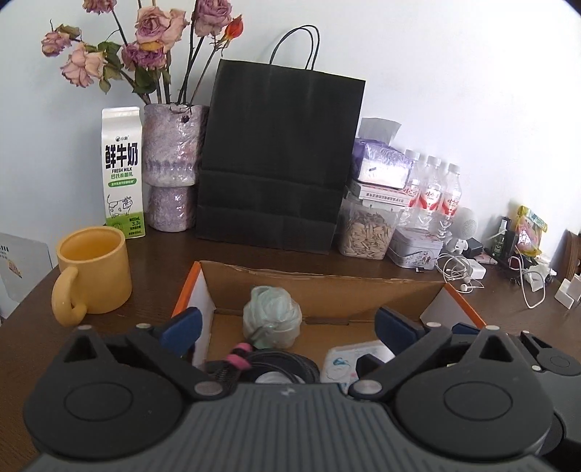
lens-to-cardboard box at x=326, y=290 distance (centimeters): 31
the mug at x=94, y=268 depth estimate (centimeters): 24
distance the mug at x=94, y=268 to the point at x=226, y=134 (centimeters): 30
